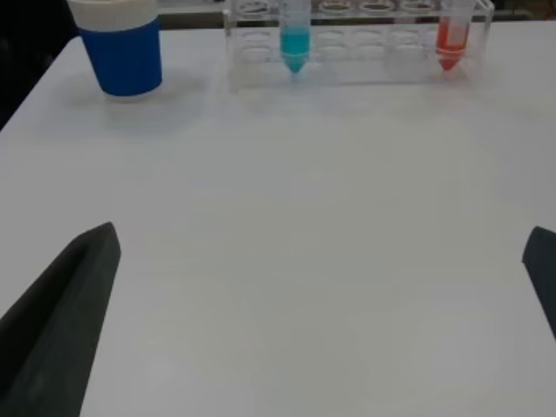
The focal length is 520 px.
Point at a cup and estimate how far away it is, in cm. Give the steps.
Location: (120, 45)
Edge pixels: (82, 39), (158, 33)
Span in pixels = √((158 - 82)² + (39 - 33)²) = 76 px
Real span ≈ 6.5 cm
Distance = focal length · real span / span in pixels = 520 · 6.5 / 76 = 44.5 cm
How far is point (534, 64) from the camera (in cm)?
52.6
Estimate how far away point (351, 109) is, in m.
0.46
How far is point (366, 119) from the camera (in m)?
0.45
